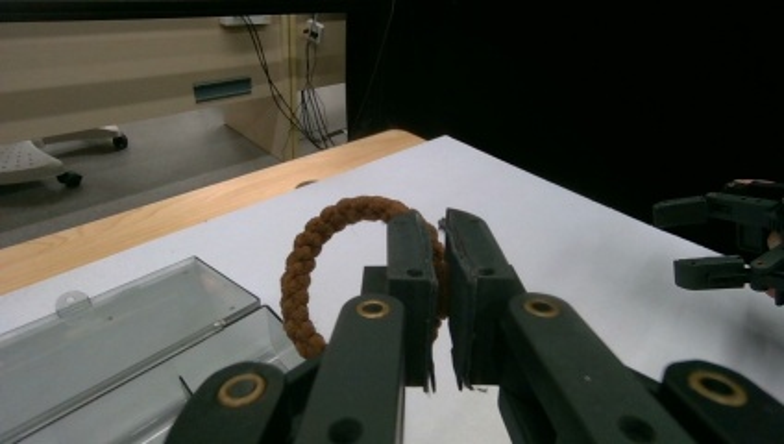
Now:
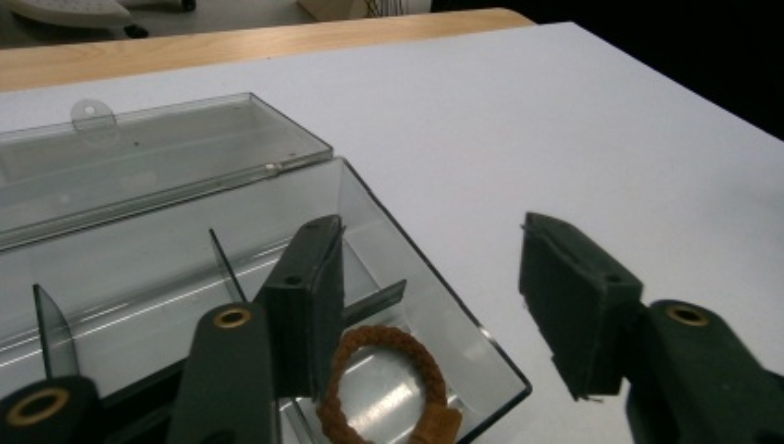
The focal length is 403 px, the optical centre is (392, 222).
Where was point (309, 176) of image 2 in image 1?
[246, 323]
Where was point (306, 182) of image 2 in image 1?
[244, 327]
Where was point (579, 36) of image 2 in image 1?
[455, 146]
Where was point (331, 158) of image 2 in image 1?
[259, 306]
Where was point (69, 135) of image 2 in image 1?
[55, 322]
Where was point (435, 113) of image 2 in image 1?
[341, 240]
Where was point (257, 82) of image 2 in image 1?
[199, 244]
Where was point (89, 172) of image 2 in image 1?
[77, 350]
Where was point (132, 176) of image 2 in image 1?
[111, 346]
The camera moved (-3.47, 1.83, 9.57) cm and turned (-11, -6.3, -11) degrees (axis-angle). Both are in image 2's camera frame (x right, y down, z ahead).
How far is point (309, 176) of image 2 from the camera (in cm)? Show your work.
In image 1: (246, 323)
Lens distortion: small
Without the rotation = (246, 323) rotated by (11, 6.3, 11) degrees = (289, 218)
Shift in y = 218 - 176 = 42 px
Pixels from centre = 218 - 222 = -4 px
Depth = (focal length * move down - pixels from centre * move ahead) / shift = (403 * 1.83 - (-4) * 9.57) / 42 = (737.49 - (-38.28)) / 42 = 775.77 / 42 = 18.5 cm
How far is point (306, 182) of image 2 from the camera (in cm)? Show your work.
In image 1: (244, 327)
Lens distortion: small
Without the rotation = (244, 327) rotated by (11, 6.3, 11) degrees = (286, 222)
Shift in y = 222 - 182 = 40 px
Pixels from centre = 222 - 222 = 0 px
Depth = (focal length * move down - pixels from centre * move ahead) / shift = (403 * 1.83 - 0 * 9.57) / 40 = (737.49 - 0) / 40 = 737.49 / 40 = 18.4 cm
